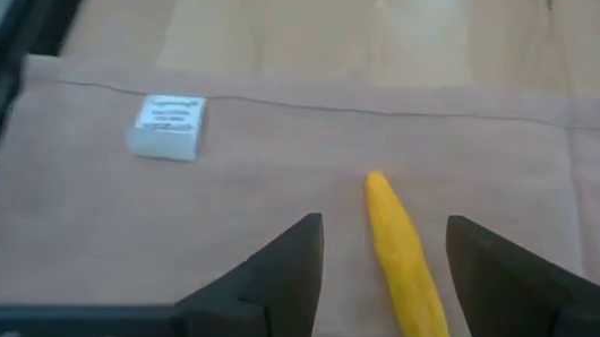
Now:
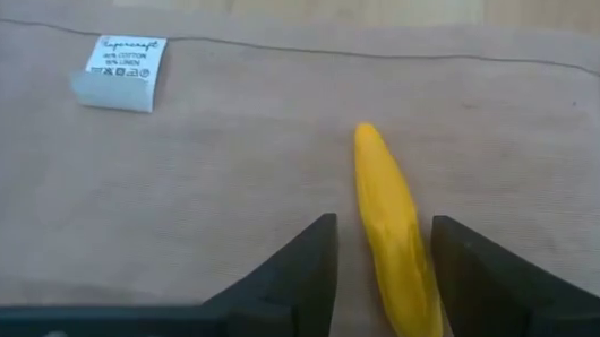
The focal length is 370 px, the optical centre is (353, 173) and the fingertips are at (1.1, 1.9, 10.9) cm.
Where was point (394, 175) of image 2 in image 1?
[402, 216]
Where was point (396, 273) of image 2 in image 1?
[409, 294]
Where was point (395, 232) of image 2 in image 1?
[405, 262]
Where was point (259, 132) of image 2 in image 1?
[286, 179]
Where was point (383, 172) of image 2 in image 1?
[393, 213]
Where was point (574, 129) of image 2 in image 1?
[548, 175]
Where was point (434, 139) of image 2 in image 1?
[433, 184]
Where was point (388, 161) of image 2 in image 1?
[396, 202]
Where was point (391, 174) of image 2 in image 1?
[399, 215]
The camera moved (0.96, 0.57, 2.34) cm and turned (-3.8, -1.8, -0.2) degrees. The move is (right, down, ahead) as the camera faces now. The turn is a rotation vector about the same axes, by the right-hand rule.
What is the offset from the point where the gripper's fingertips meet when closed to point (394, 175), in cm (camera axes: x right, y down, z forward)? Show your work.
Match in image 1: (402, 216)
Lens distortion: small
Without the rotation = (402, 216) rotated by (3.8, 1.8, 0.2) degrees = (413, 192)
Parallax in x = 413 - 394 = 19 px
Pixels from centre = 413 - 353 = 60 px
Depth = (focal length * move right - pixels from centre * move ahead) / parallax = (370 * 0.96 - 60 * 2.34) / 19 = (355.2 - 140.4) / 19 = 214.8 / 19 = 11.3 cm
Right of the camera = (x - centre x) * depth / focal length = (394 - 353) * 11.3 / 370 = 1.3 cm
Down from the camera = (y - centre y) * depth / focal length = (175 - 173) * 11.3 / 370 = 0.1 cm
From the fingertips = (right, down, depth) - fingertips = (1.3, 0.1, 11.3) - (1.1, 1.9, 10.9) = (0.2, -1.8, 0.4) cm
Would the fingertips close on that exact spot? maybe
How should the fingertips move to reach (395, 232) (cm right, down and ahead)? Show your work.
Match in image 1: (405, 262)
Lens distortion: small
Without the rotation = (405, 262) rotated by (3.8, 1.8, 0.2) degrees = (416, 237)
Parallax in x = 416 - 395 = 21 px
Pixels from centre = 416 - 353 = 63 px
Depth = (focal length * move right - pixels from centre * move ahead) / parallax = (370 * 0.96 - 63 * 2.34) / 21 = (355.2 - 147.42) / 21 = 207.78 / 21 = 9.9 cm
Right of the camera = (x - centre x) * depth / focal length = (395 - 353) * 9.9 / 370 = 1.1 cm
Down from the camera = (y - centre y) * depth / focal length = (232 - 173) * 9.9 / 370 = 1.6 cm
From the fingertips = (right, down, depth) - fingertips = (1.1, 1.6, 9.9) - (1.1, 1.9, 10.9) = (0.0, -0.3, -1.0) cm
Would the fingertips close on that exact spot? yes
